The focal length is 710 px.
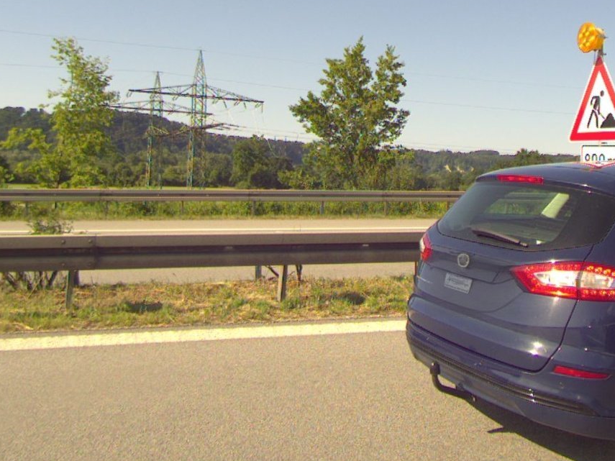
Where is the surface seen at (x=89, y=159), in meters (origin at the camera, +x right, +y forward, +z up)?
(-7.12, 23.21, 2.24)

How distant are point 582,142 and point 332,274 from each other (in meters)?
3.53

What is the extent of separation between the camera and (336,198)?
2315cm

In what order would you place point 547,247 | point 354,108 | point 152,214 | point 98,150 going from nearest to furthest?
point 547,247, point 152,214, point 98,150, point 354,108

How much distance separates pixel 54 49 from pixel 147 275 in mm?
15842

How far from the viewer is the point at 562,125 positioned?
348 inches

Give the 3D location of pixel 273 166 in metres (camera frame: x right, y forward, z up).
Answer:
(-1.39, 29.02, 2.53)

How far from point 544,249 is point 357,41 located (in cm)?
2499

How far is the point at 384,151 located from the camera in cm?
2534

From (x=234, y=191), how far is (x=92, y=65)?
24.5 feet

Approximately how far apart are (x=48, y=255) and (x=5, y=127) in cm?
1813

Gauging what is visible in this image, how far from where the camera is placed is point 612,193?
135 inches

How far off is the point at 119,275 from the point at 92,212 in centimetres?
973

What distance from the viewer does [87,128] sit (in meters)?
22.4

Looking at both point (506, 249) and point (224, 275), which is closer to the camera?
point (506, 249)

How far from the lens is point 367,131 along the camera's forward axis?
26.3m

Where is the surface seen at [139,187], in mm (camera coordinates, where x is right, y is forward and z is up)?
(-4541, 19217, 1137)

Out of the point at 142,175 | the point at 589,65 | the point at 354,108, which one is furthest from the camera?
the point at 354,108

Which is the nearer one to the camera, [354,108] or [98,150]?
[98,150]

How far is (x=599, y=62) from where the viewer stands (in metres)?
8.46

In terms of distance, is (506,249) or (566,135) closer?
(506,249)

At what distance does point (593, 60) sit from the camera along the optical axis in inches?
337

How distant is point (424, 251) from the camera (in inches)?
160
